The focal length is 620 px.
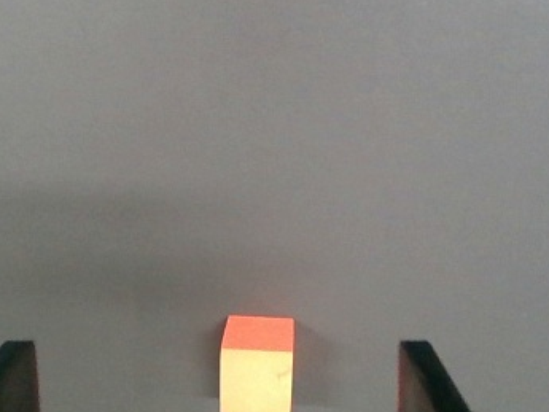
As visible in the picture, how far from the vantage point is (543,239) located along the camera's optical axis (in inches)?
21.53

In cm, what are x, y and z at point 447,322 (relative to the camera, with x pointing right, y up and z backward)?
(15.5, -10.3, -57.0)

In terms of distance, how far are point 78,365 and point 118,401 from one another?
52 millimetres

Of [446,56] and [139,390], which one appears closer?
[446,56]

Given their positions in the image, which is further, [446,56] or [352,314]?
[352,314]

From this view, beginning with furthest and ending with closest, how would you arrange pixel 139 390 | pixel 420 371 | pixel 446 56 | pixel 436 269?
1. pixel 139 390
2. pixel 436 269
3. pixel 446 56
4. pixel 420 371

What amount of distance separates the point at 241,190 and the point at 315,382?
0.196m

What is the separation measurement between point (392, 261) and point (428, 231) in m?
0.042

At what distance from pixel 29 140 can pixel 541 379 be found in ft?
1.669

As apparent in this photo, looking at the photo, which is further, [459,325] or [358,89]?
[459,325]

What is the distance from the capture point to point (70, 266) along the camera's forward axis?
56.7cm

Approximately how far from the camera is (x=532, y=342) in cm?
57.4

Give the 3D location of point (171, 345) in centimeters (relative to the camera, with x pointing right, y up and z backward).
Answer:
(-9.7, -13.0, -58.6)

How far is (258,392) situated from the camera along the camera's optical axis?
1.745ft

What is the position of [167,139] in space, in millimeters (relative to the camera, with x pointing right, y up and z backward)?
(-93, 59, -532)

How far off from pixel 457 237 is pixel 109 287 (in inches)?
12.45

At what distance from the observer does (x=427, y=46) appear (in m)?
0.504

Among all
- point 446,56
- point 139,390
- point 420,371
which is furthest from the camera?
point 139,390

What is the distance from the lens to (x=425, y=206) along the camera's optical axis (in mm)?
541

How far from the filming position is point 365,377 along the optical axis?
58.8 centimetres

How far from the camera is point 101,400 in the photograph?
60.4 centimetres

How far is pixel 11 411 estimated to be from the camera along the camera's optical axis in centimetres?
14.0

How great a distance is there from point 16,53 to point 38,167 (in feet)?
0.337
